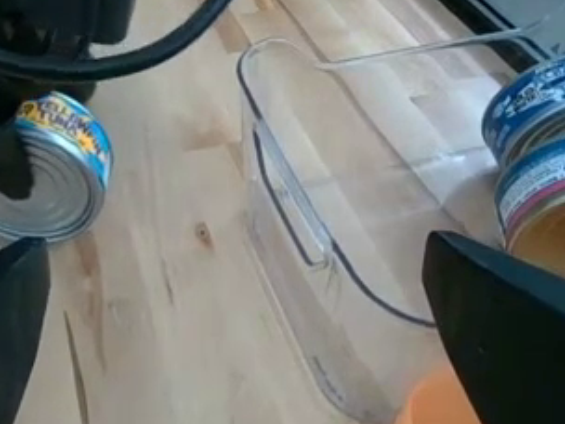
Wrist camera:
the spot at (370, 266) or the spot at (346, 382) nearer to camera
The spot at (346, 382)
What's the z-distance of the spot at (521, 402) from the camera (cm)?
~9.0 centimeters
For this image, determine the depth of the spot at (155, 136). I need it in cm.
~39.7 centimeters
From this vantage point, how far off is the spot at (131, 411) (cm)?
~27.7 centimeters
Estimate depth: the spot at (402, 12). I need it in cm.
~53.0 centimeters
